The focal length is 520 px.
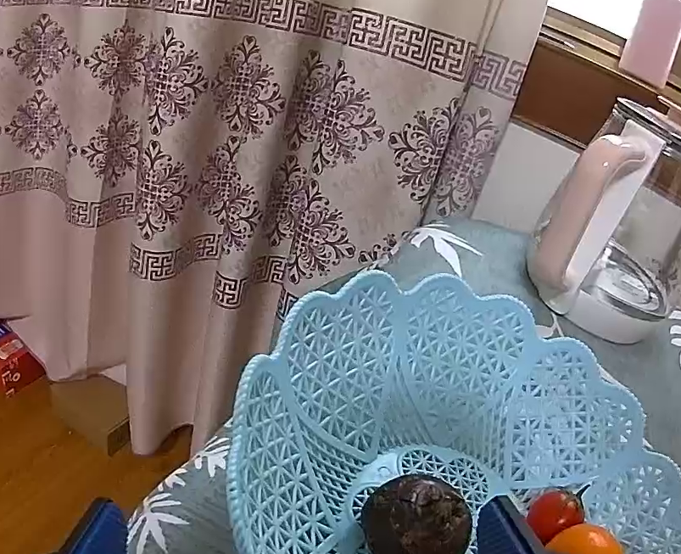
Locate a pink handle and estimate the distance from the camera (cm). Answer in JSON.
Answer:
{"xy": [582, 211], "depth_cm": 34.4}

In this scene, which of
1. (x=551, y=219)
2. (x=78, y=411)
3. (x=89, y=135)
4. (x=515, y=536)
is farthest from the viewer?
(x=78, y=411)

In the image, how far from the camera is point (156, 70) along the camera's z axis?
640 mm

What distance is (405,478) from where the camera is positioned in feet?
0.611

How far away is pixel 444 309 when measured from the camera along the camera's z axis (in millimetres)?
244

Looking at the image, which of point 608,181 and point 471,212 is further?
point 471,212

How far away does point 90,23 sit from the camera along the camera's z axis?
71.0 centimetres

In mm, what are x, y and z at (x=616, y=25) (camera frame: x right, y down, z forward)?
(415, -395, 642)

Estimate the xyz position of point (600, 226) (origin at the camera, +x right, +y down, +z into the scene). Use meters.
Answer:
(0.205, -0.047, 0.378)

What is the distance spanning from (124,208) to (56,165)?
0.191 metres

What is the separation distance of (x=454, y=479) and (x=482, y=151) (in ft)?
1.589

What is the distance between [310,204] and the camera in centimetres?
68.8

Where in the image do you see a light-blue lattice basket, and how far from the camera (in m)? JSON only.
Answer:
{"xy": [388, 312], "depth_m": 0.229}

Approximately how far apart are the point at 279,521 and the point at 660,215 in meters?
0.413

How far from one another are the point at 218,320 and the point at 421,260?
0.452 meters

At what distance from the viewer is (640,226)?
0.422 meters

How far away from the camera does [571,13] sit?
0.670 metres

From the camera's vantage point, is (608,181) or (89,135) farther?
(89,135)

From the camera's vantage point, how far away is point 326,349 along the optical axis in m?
0.205
